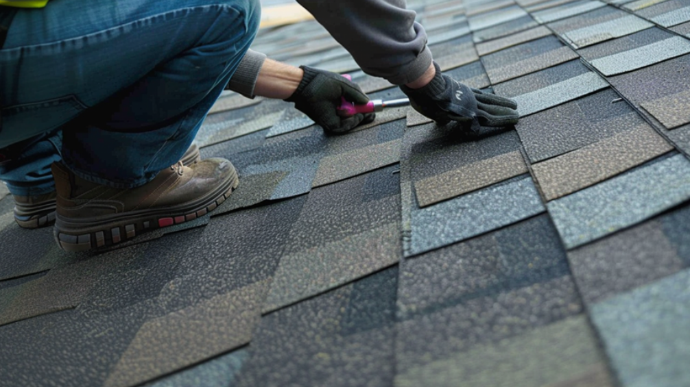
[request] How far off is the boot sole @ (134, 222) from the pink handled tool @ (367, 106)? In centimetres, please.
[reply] They're about 42.2 centimetres apart.
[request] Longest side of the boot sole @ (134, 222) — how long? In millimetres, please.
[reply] It comes to about 272 millimetres.
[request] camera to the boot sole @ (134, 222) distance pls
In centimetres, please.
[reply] Its depth is about 93.2 centimetres.
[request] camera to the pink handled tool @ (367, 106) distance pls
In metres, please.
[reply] Close to 1.141 metres.
